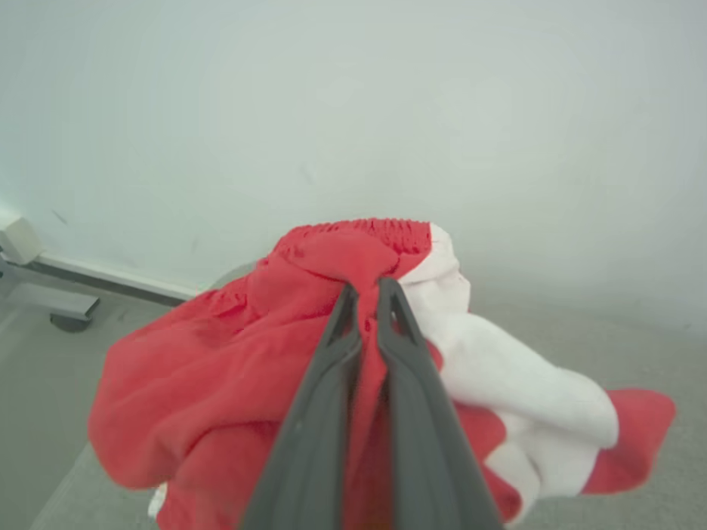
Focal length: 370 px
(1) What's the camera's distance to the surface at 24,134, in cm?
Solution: about 50.8 centimeters
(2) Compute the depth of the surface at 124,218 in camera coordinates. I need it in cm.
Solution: about 55.7 centimeters
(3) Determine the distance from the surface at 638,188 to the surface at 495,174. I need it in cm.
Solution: about 15.1 centimeters
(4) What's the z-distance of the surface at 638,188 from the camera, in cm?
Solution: about 37.5 centimeters
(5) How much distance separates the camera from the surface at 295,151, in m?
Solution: about 0.438 meters
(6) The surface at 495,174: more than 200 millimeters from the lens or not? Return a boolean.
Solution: true
